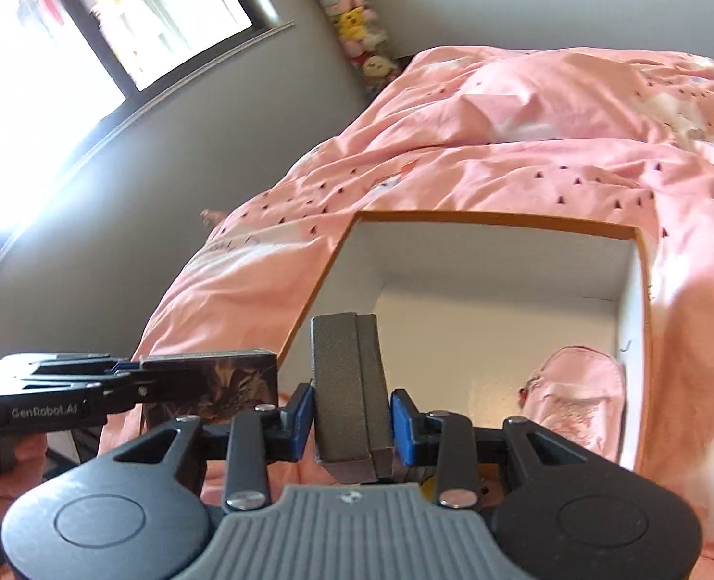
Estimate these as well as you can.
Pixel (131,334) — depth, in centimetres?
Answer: Around 124.7 centimetres.
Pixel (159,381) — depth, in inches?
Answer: I'd estimate 5.8 inches.
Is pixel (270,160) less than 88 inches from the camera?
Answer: yes
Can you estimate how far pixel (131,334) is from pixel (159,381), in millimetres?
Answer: My estimate is 1377 millimetres.
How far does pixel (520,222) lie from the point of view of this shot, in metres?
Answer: That's 0.314 metres.
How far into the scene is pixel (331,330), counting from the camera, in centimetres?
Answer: Looks like 14.8 centimetres.
